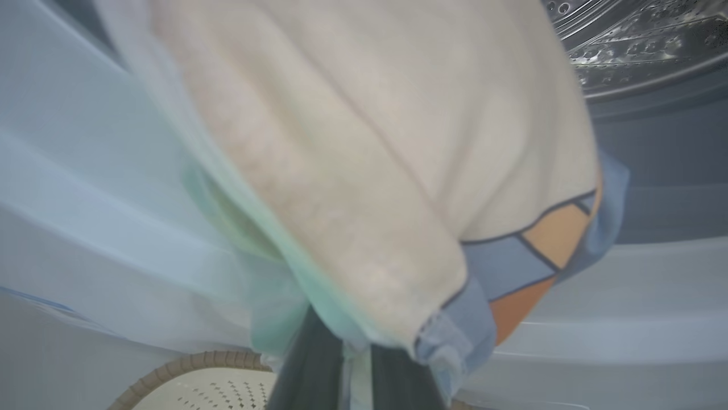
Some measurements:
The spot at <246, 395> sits 23.1 centimetres from the camera.
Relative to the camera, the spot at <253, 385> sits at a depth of 22.5 centimetres.
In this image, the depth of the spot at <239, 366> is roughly 21.1 centimetres.
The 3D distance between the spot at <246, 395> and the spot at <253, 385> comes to 1.7 centimetres.
